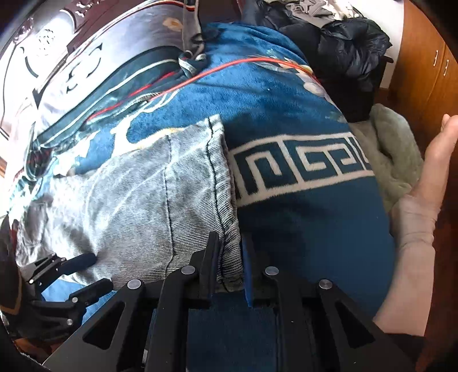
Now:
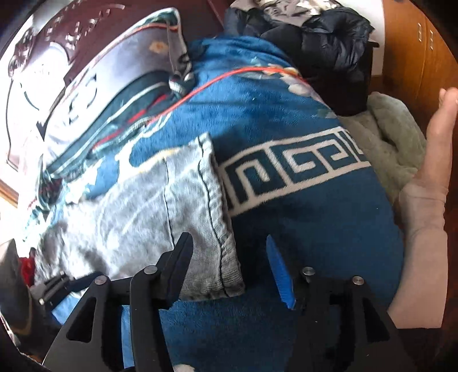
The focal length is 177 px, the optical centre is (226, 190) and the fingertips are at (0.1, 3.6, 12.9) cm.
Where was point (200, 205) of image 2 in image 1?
[204, 187]
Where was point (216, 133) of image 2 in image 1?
[227, 117]
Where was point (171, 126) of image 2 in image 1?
[176, 105]
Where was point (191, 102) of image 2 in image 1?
[200, 83]
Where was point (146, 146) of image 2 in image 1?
[147, 123]
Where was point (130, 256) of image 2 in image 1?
[121, 239]
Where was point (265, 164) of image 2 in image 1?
[278, 158]
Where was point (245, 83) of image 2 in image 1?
[260, 72]
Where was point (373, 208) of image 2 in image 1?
[374, 217]
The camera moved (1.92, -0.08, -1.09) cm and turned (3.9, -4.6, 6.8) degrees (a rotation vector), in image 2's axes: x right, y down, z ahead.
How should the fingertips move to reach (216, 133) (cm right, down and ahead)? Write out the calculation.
Same point in image 1: (227, 117)
Lens distortion: small
Corrected for the turn = (227, 117) rotated by (-3.9, 4.6, -6.8) degrees = (233, 130)
Disparity in x = 233 - 216 = 17 px
Pixels from centre = 233 - 226 = 7 px
Depth = (focal length * move right - pixels from centre * move ahead) / disparity = (177 * 1.92 - 7 * (-1.09)) / 17 = (339.84 - (-7.63)) / 17 = 347.47 / 17 = 20.4 cm
Right of the camera: about -1.2 cm
Down from the camera: about -6.9 cm
From the fingertips = (right, down, depth) - fingertips = (-1.2, -6.9, 20.4) - (0.1, 3.6, 12.9) = (-1.3, -10.5, 7.5) cm
Would the fingertips close on that exact spot? no
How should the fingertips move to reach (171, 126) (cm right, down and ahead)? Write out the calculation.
Same point in image 1: (176, 105)
Lens distortion: too large to triangulate
Depth: about 25.3 cm
Right of the camera: about -8.7 cm
Down from the camera: about -10.0 cm
From the fingertips = (right, down, depth) - fingertips = (-8.7, -10.0, 25.3) - (0.1, 3.6, 12.9) = (-8.8, -13.6, 12.4) cm
Would the fingertips close on that exact spot? no
